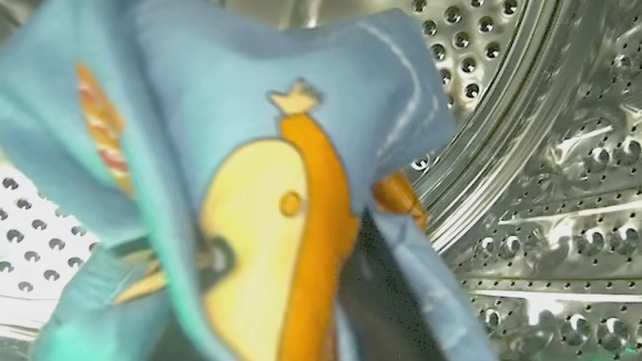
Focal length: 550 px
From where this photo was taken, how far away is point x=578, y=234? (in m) 0.286
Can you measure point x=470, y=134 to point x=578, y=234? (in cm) 9.1
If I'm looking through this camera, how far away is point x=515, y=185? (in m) 0.340
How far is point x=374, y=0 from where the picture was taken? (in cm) 30.8
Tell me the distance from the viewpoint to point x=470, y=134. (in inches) 13.7
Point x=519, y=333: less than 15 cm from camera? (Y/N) N
